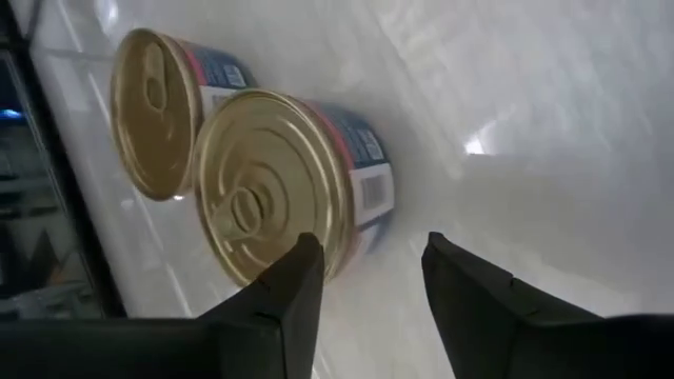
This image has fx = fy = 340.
(1) how far from the gold lid at (272,177) are the gripper tips right now
No need to be exact.
Solution: 5 cm
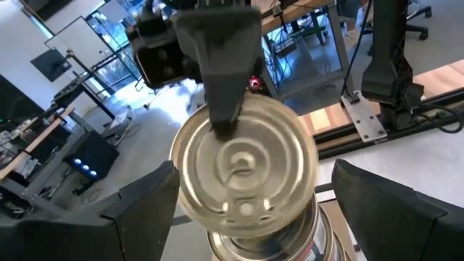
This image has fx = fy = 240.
(2) how far from the gold-lidded tin at (249,173) are the gripper tips right now
No need to be exact.
Solution: 3 cm
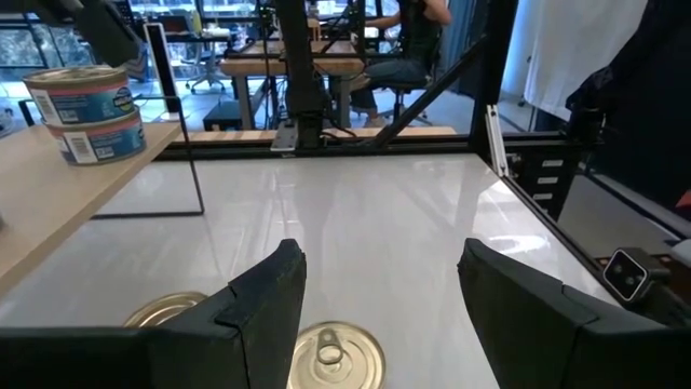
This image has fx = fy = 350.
(3) how far from the gold lid at (166,307) are the gripper tips right now
No need to be exact.
Solution: 29 cm
